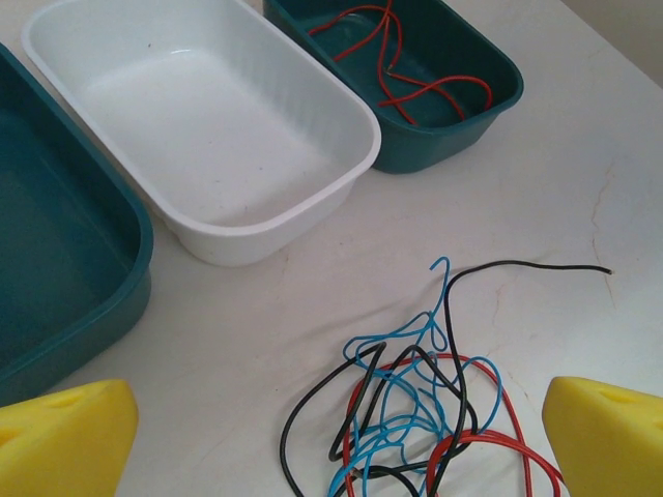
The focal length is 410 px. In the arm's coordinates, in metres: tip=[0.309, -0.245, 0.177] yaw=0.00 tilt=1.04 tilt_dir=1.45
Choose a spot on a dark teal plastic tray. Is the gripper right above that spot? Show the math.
Dark teal plastic tray: pixel (75, 227)
Spot straight below the gripper: (279, 465)
Error right in the picture: about -0.147 m
Error up in the picture: about 0.138 m
Picture right, in the arm's axes = (cos(yaw), sin(yaw)) = (cos(0.00), sin(0.00)) = (1.000, 0.000)
Picture up, in the arm's axes = (-sin(yaw), cos(yaw)) = (0.000, 1.000)
Move = error right * picture right + error up * picture up = -0.147 * (1.000, 0.000) + 0.138 * (0.000, 1.000) = (-0.147, 0.138) m
New position = tip + move = (0.309, -0.245) + (-0.147, 0.138) = (0.162, -0.107) m
Distance to move = sqrt((-0.147)^2 + 0.138^2) = 0.202 m
Lined up (within 0.02 m)? 0.202 >= 0.02, so no
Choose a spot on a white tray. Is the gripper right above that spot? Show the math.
White tray: pixel (242, 139)
Spot straight below the gripper: (279, 465)
Error right in the picture: about -0.048 m
Error up in the picture: about 0.240 m
Picture right, in the arm's axes = (cos(yaw), sin(yaw)) = (cos(0.00), sin(0.00)) = (1.000, 0.000)
Picture up, in the arm's axes = (-sin(yaw), cos(yaw)) = (0.000, 1.000)
Move = error right * picture right + error up * picture up = -0.048 * (1.000, 0.000) + 0.240 * (0.000, 1.000) = (-0.048, 0.240) m
New position = tip + move = (0.309, -0.245) + (-0.048, 0.240) = (0.261, -0.005) m
Distance to move = sqrt((-0.048)^2 + 0.240^2) = 0.245 m
Lined up (within 0.02 m)? 0.245 >= 0.02, so no
